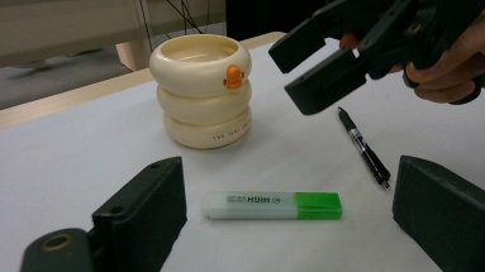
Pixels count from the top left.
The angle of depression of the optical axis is 37°.
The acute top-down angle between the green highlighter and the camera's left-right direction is 4°.
